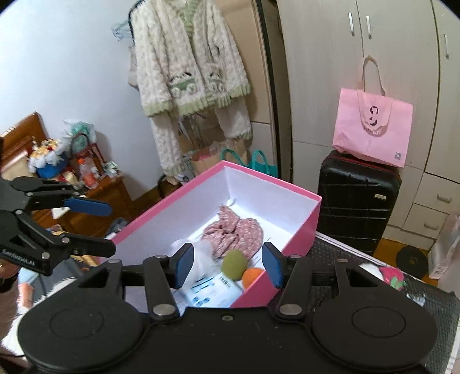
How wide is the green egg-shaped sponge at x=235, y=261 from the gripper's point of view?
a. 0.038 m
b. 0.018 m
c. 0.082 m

a. 0.038 m

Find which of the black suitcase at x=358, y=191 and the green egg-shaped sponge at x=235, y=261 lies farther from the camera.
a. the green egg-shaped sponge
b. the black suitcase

b. the black suitcase

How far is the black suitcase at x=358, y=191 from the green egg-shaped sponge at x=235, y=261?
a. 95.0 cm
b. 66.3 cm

b. 66.3 cm

